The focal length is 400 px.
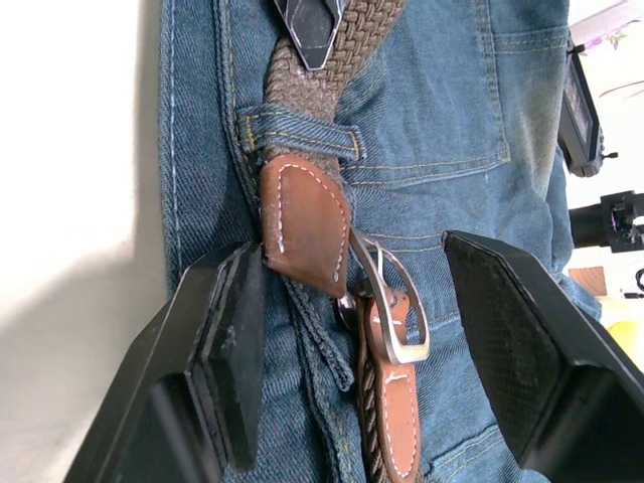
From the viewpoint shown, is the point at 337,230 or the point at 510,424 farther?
the point at 337,230

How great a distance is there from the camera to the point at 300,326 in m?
0.106

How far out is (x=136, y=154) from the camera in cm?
10.0

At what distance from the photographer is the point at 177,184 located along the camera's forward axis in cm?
9.7

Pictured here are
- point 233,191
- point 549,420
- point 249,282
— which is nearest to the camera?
point 549,420

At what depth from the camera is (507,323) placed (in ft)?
0.233

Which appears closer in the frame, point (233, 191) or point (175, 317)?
point (175, 317)

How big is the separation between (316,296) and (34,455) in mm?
71

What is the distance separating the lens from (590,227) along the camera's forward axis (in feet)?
1.474

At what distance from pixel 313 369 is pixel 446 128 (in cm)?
17.5

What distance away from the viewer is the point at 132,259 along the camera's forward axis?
0.096 metres

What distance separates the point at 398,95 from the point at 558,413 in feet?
0.527

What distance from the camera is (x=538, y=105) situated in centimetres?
29.2

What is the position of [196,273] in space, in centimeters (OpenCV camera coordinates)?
(-2.6, 0.7, 8.1)

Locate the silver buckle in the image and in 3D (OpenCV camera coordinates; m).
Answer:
[388, 302], at (0.018, 0.018, 0.110)

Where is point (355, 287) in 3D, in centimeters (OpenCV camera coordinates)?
(0.9, 1.5, 11.9)

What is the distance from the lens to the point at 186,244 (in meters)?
0.097
